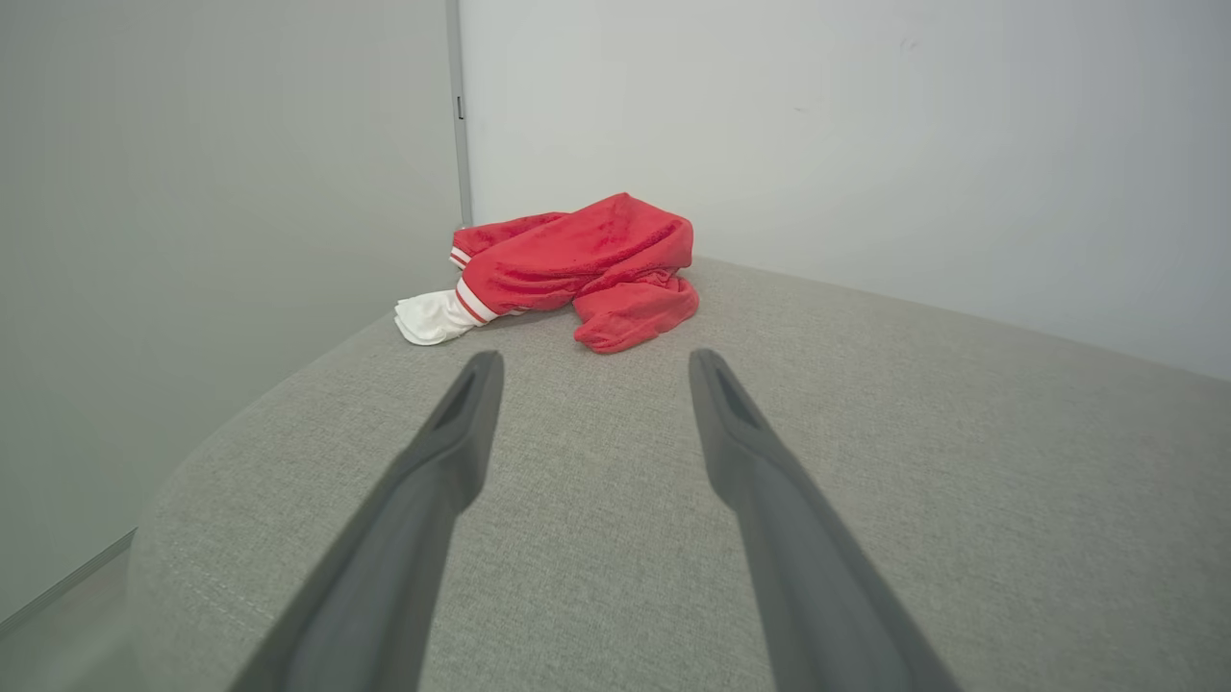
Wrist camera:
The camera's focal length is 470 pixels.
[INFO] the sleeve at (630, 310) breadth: 4.7cm
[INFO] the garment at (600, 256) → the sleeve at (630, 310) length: 6.8cm
